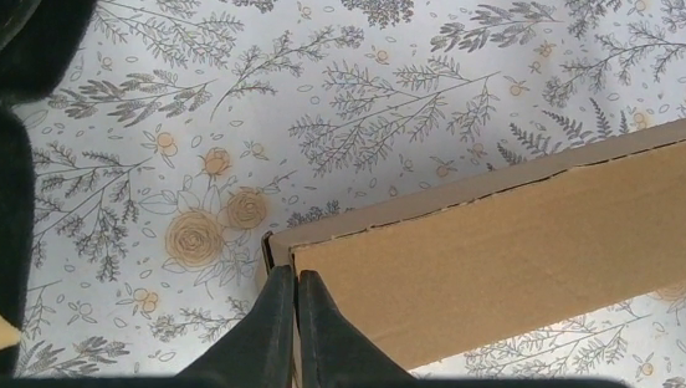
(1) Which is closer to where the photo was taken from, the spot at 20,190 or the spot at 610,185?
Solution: the spot at 610,185
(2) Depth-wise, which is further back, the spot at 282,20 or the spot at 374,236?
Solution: the spot at 282,20
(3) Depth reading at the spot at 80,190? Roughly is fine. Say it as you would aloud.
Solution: thirty-five centimetres
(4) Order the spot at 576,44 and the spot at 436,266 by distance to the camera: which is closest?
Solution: the spot at 436,266
